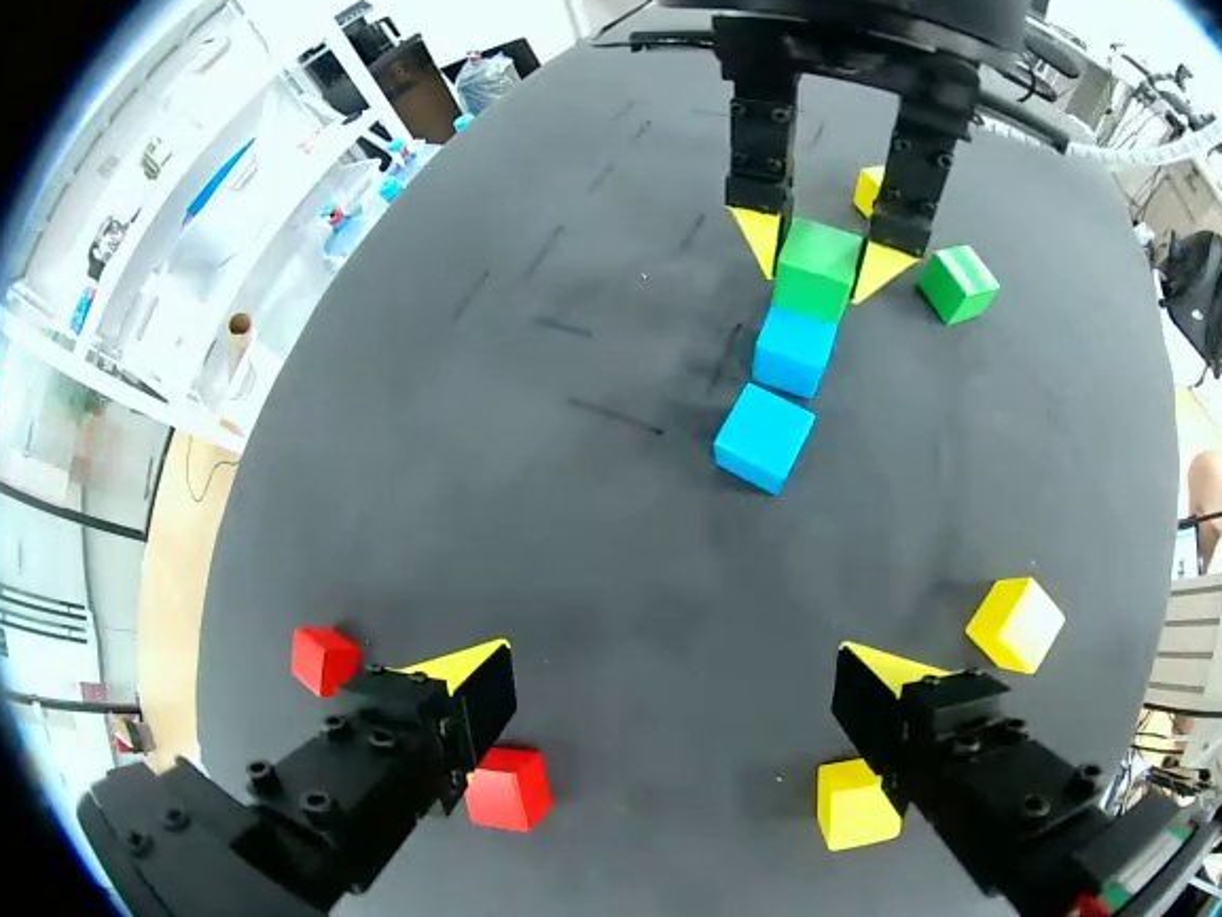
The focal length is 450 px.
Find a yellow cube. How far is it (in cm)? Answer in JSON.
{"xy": [1017, 623], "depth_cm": 13.4}
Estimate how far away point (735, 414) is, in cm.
16.9
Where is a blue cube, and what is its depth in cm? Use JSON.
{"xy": [759, 445], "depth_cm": 16.5}
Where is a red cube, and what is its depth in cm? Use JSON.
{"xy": [509, 795], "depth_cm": 14.2}
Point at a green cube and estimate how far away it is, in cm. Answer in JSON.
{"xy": [956, 284], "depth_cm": 17.4}
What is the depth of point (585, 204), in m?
0.247
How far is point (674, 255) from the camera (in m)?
0.226
